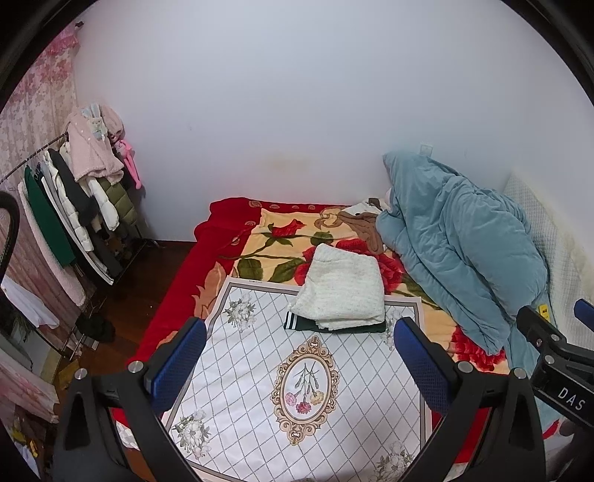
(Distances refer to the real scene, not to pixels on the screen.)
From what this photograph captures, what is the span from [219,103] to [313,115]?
1.833 ft

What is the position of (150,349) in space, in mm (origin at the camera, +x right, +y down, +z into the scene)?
(-587, 392, 692)

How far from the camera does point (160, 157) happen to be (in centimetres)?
132.5

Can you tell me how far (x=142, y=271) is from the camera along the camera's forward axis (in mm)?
1626

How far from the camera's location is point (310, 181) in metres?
1.350

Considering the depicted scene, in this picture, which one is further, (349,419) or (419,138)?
(419,138)

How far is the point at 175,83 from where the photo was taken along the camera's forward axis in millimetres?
972

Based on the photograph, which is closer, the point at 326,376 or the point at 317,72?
the point at 326,376

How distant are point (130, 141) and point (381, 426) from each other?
2194 millimetres

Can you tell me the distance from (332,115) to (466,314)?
1174 millimetres

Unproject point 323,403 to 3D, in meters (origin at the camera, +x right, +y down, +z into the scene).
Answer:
(0.076, 0.483, 0.591)

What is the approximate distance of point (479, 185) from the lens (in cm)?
112.1

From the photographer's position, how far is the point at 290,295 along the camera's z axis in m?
0.924

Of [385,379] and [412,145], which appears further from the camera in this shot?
[412,145]

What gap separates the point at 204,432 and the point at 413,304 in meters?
0.922

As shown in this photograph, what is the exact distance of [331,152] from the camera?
47.79 inches

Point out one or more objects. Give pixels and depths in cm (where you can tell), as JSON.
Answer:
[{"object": "bunched teal duvet", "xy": [457, 252], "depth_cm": 79.2}, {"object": "folded dark green garment", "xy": [304, 323]}, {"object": "clothes rack", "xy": [71, 208]}, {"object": "folded white knit garment", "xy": [343, 287], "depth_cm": 72.1}, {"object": "red rose blanket", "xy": [282, 241], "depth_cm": 118.5}, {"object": "white floral mat", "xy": [297, 389], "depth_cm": 62.9}]

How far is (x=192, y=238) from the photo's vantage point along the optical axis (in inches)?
70.99
